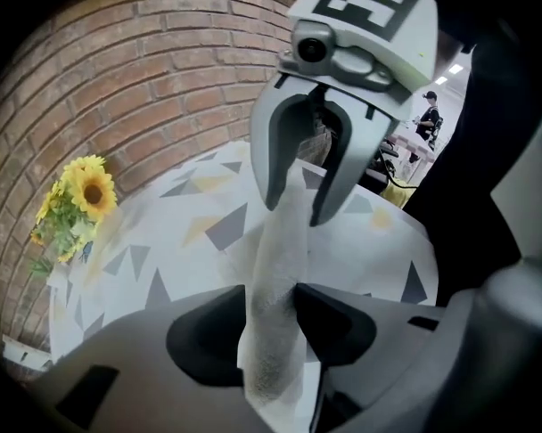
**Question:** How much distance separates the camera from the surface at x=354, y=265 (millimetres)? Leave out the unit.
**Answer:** 143

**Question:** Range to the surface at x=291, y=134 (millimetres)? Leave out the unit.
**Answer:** 111

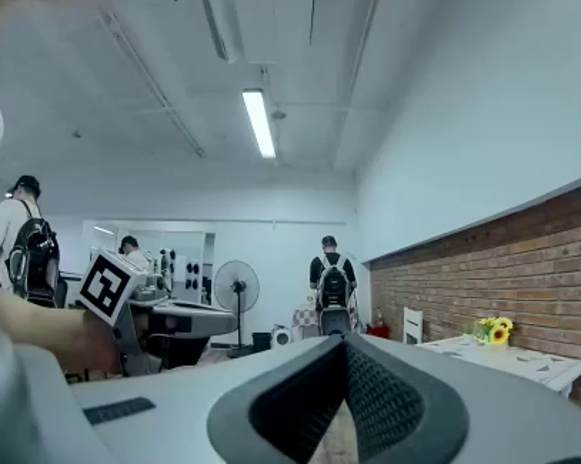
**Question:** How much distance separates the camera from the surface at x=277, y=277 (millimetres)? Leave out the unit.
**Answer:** 3453

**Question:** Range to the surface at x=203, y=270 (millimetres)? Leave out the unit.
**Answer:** 3678

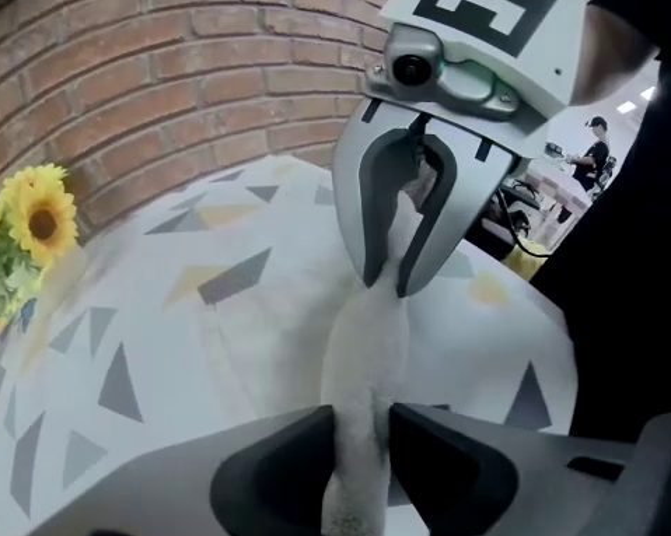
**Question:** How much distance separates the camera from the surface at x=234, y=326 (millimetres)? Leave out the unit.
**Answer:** 153

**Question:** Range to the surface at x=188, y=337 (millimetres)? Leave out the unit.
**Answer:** 145

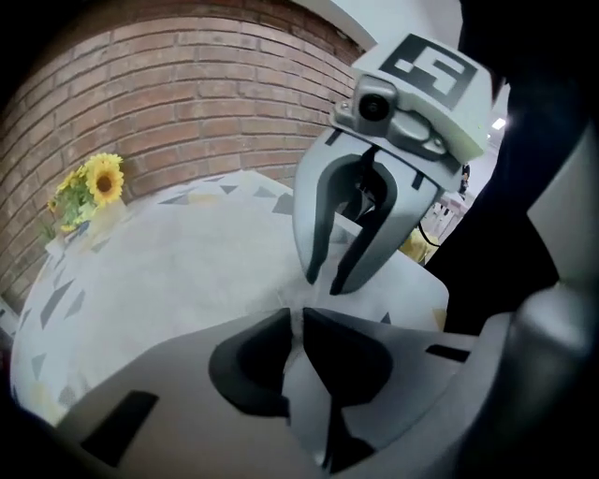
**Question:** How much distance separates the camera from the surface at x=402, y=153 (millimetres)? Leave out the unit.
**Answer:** 87

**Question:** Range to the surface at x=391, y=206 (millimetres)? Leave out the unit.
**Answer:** 94

